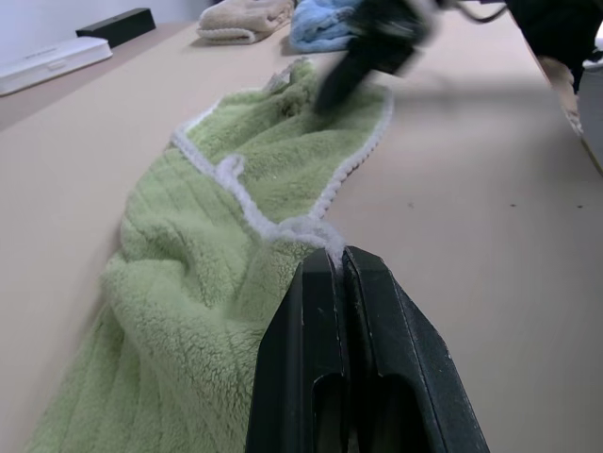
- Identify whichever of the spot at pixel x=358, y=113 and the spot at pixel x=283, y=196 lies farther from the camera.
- the spot at pixel x=358, y=113
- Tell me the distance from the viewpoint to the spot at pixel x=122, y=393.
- ~13.4 centimeters
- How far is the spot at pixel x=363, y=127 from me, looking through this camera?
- ~29.7 centimeters
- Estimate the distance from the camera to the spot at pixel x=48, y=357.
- ~16.9 centimeters
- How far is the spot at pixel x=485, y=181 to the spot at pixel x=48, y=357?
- ~26.2 centimeters
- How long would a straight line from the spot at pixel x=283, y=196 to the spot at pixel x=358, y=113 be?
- ~13.1 centimeters
